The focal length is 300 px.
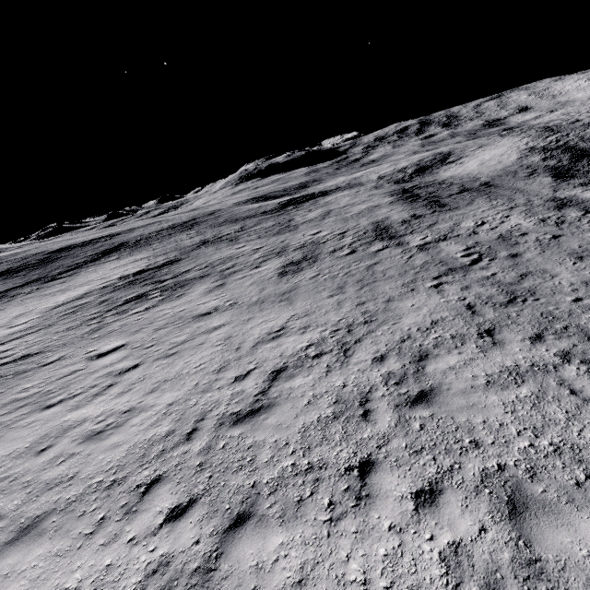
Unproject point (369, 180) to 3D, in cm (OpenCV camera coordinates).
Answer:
(1383, -2139, 5497)

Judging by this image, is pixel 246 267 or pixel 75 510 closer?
pixel 75 510

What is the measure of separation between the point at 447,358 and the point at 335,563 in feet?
18.4

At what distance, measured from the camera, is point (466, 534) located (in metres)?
3.95

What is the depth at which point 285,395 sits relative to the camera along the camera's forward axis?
7680mm

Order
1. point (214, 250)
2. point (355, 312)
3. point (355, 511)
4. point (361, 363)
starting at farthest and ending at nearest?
1. point (214, 250)
2. point (355, 312)
3. point (361, 363)
4. point (355, 511)

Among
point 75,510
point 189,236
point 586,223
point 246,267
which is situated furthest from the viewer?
point 189,236

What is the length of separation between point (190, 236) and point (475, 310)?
131 ft

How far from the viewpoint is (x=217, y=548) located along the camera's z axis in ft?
14.4

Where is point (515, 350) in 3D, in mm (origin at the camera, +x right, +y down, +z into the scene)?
(5669, 1432, 7574)

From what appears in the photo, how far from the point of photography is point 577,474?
441cm

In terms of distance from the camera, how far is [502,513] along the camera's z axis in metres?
4.11

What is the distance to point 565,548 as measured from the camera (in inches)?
142

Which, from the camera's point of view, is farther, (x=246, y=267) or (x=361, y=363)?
(x=246, y=267)

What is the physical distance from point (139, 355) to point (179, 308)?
213 inches

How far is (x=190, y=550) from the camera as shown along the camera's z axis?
4.43 meters

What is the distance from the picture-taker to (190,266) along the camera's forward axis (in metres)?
27.4

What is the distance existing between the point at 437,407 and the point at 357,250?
49.4 ft

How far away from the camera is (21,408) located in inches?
399

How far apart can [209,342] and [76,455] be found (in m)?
5.57

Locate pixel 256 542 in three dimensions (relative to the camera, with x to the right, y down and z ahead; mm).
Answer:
(-565, 3655, 4355)

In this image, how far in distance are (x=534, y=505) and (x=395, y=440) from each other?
2092 millimetres

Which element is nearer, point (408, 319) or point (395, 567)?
point (395, 567)
